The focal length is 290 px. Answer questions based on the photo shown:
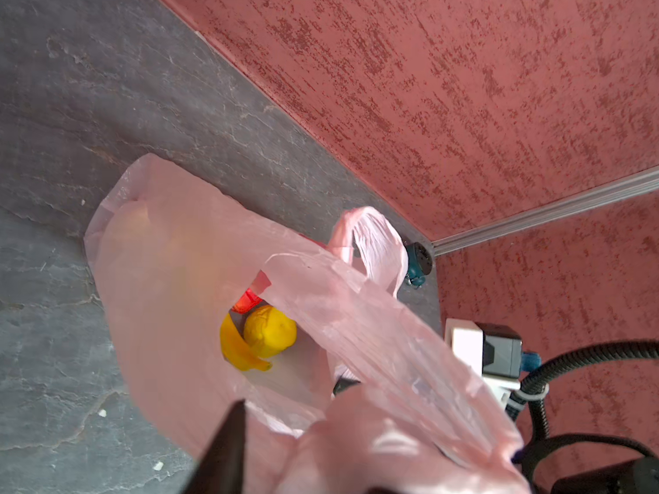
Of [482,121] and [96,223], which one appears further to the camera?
[482,121]

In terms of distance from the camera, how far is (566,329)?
774 millimetres

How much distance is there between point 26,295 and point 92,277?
0.055 metres

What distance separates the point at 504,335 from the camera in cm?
23.1

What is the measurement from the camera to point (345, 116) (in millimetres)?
665

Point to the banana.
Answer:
[237, 352]

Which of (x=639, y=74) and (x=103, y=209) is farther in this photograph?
(x=639, y=74)

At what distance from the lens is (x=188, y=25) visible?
49.7cm

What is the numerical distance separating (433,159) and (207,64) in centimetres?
53.9

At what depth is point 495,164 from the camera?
761mm

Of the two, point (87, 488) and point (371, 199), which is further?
point (371, 199)

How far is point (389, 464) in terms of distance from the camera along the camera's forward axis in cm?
7.3

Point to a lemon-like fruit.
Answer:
(270, 330)

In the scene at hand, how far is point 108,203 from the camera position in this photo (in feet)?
1.024

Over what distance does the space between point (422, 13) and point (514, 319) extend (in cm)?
72.5

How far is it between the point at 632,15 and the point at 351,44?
41.3 cm

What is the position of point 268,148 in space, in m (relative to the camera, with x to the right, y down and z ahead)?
(-0.121, -0.177, 0.558)

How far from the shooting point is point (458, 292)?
38.56 inches

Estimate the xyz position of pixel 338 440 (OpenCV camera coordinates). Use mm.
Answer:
(2, 49, 80)
